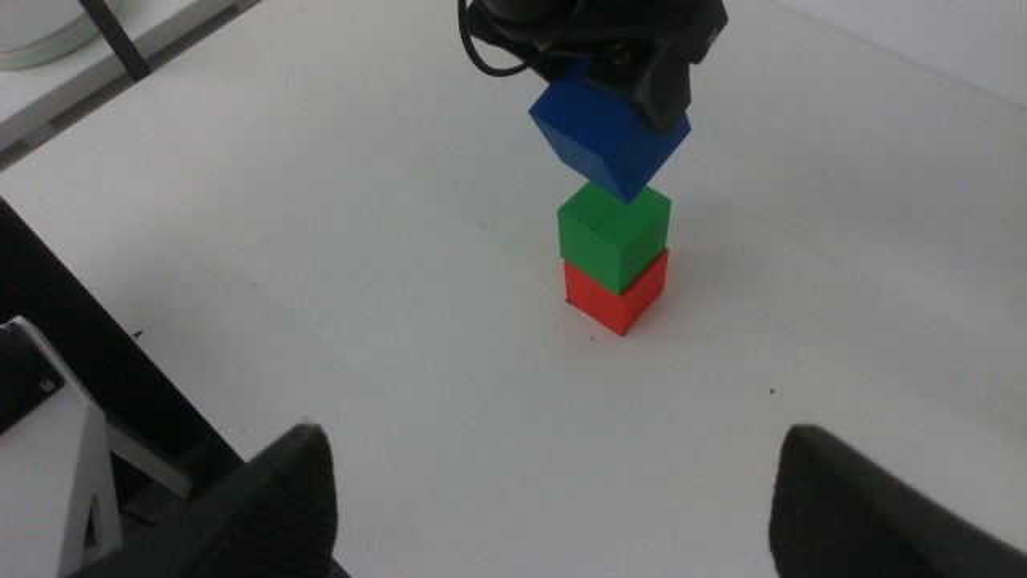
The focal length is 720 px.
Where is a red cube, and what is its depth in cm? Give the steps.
Pixel: (615, 297)
Edge pixels: (568, 302), (664, 289)
Span in pixels = sqrt((664 - 568)^2 + (302 - 289)^2) = 97 px
True span ≈ 6.7 cm
Depth = focal length * true span / span in pixels = 720 * 6.7 / 97 = 49.7 cm
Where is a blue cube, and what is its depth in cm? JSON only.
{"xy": [610, 137], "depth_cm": 31.0}
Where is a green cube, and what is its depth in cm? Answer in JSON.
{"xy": [612, 233], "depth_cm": 42.5}
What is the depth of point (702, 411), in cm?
46.4
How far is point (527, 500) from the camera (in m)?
0.443
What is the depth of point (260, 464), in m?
0.100
